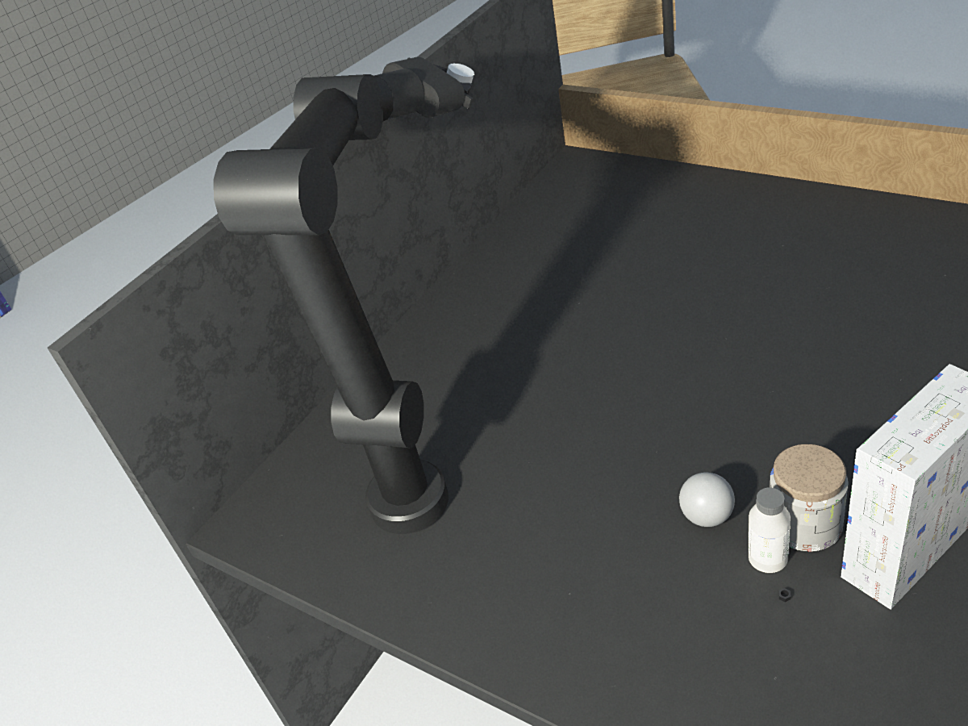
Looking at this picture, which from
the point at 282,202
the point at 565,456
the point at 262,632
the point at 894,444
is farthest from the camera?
the point at 262,632

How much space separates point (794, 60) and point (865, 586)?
2.699 metres

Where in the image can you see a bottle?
(769, 531)

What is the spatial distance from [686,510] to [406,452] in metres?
0.353

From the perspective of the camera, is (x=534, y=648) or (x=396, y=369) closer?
(x=534, y=648)

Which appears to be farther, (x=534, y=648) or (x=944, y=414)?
(x=534, y=648)

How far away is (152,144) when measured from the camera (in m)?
3.388

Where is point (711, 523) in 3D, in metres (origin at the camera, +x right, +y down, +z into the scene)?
(0.276, 0.196, 1.155)

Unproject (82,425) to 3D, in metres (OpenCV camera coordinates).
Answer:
(-1.060, 0.165, 2.509)

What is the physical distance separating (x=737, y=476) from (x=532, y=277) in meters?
0.555

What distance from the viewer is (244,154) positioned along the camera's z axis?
2.979 feet

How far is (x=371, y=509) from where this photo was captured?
125.8 centimetres

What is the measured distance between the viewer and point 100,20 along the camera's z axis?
310.2 centimetres

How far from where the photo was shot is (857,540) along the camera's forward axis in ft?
3.403

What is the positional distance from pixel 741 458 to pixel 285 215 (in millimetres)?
694

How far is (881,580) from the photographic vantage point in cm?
104.2

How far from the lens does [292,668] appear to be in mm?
1596

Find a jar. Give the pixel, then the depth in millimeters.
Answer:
(811, 494), 1065 millimeters

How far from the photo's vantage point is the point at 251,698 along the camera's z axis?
1.808 metres
